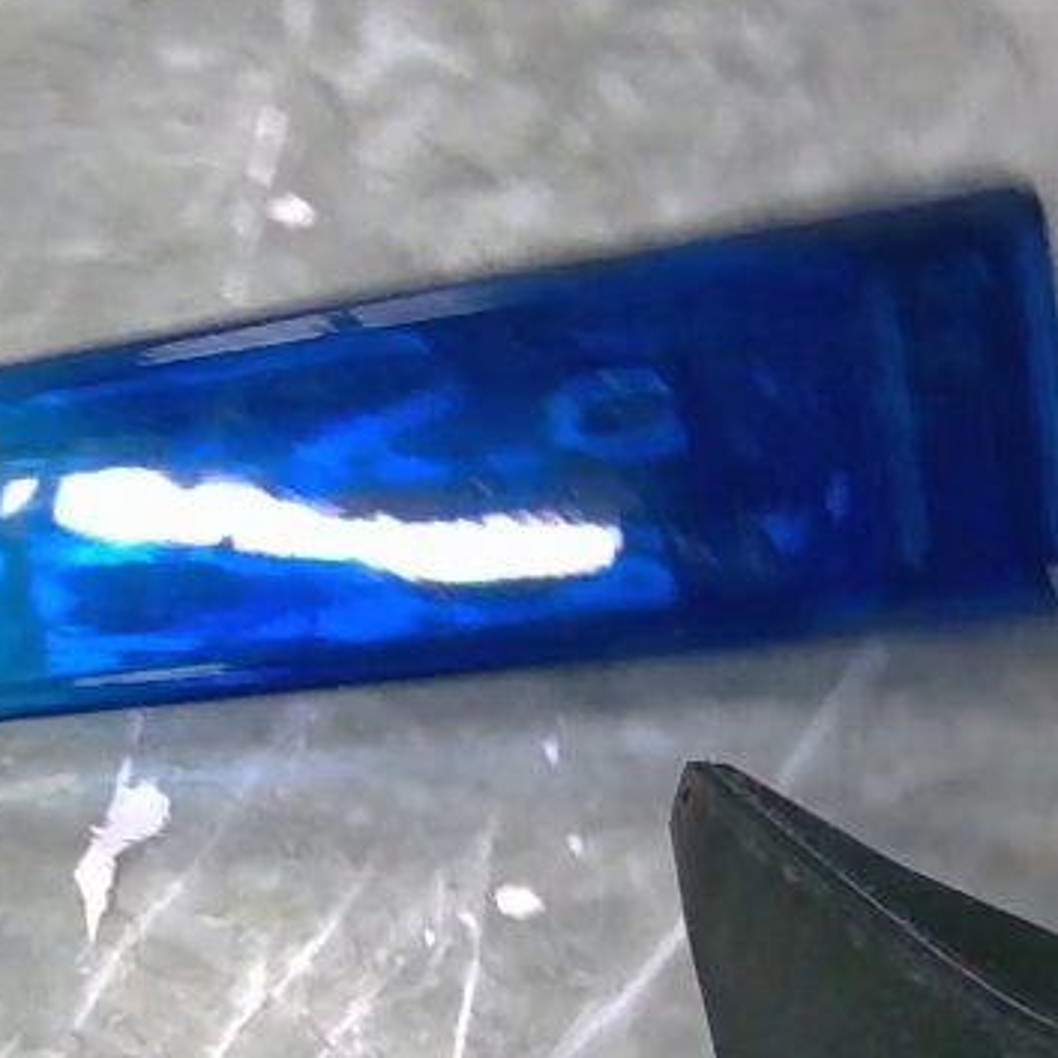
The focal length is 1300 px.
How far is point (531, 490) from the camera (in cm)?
19.4
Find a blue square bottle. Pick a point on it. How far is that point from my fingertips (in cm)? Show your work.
Where the fingertips would meet: pixel (288, 787), depth ≈ 14.9 cm
Blue square bottle: pixel (304, 523), depth ≈ 20.4 cm
Forward = object depth − fingertip depth = 20.4 − 14.9 = 5.5 cm
Right of the fingertips ≈ 0.0 cm
Down from the fingertips ≈ -3.4 cm
Total distance = √(forward² + right² + down²) = √(5.5² + 0.0² + (-3.4)²) = 6.5 cm
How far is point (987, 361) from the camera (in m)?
0.178
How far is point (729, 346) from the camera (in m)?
0.185
